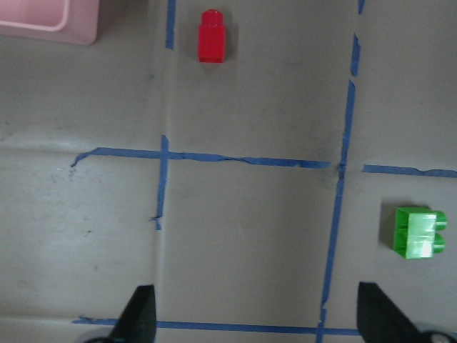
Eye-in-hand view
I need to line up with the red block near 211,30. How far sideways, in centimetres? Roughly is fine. 3 centimetres left
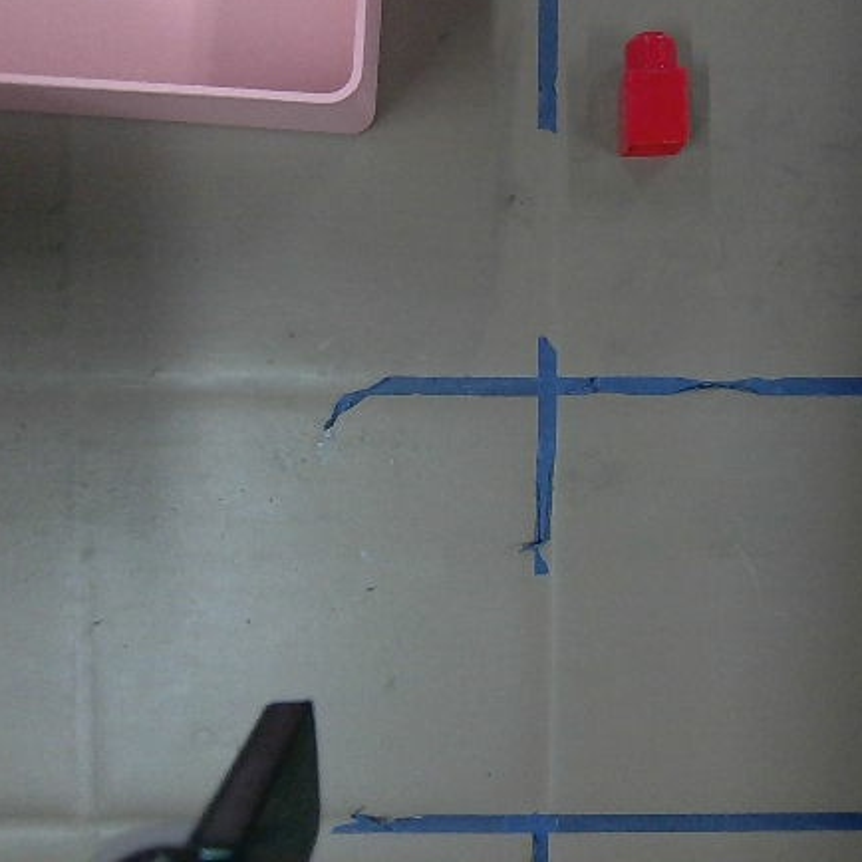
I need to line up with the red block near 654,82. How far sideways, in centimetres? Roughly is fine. 5 centimetres right
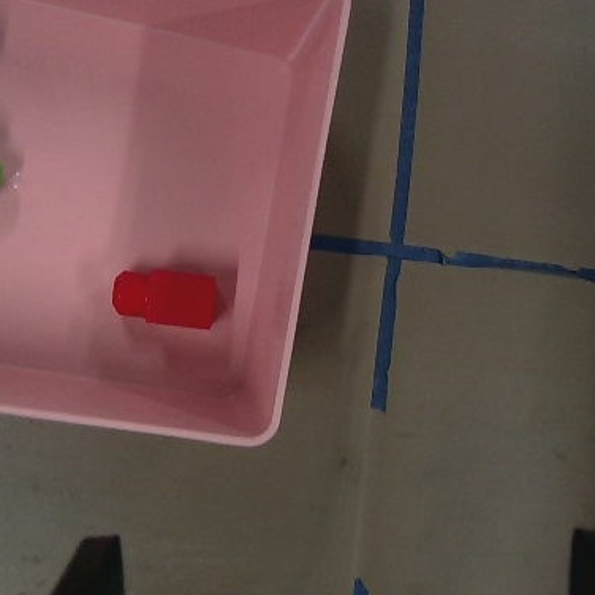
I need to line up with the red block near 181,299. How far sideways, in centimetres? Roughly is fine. 8 centimetres left
